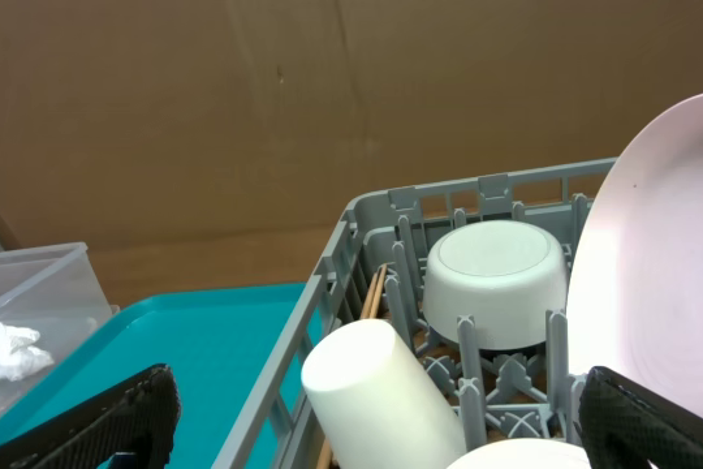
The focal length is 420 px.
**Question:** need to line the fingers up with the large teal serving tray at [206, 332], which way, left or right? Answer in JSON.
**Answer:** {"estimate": "left"}

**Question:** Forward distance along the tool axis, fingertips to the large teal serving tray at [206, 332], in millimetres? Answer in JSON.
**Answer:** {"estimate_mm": 304}

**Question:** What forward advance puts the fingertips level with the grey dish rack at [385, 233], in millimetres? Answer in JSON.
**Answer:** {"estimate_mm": 355}

